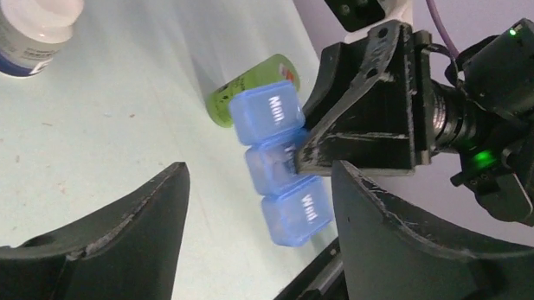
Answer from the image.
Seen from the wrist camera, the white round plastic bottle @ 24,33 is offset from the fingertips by 6 inches to the left.
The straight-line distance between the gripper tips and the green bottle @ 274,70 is 10 inches.
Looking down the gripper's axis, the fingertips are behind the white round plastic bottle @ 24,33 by 5 inches.
